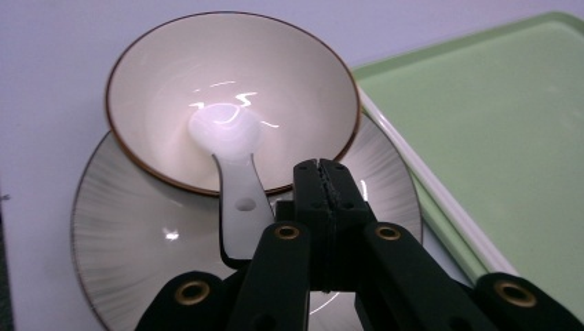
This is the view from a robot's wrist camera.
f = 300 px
The camera sees the white ceramic spoon at (234, 141) at a depth of 178 millimetres.
The z-distance from the camera to the plate at (131, 242) is 153 millimetres.
The distance between the lens and the bowl at (226, 76) is 180 millimetres.
Looking through the camera, the surface at (210, 215) is about 174 millimetres away.
Between the surface at (120, 95) and the surface at (248, 71), the one lying at greater depth is the surface at (248, 71).
Measured from the camera, the farther of the surface at (513, 44) and the surface at (539, 219) is the surface at (513, 44).
From where the picture was taken, the surface at (495, 255) is about 194 millimetres away.
The depth at the surface at (423, 88) is 274 millimetres.
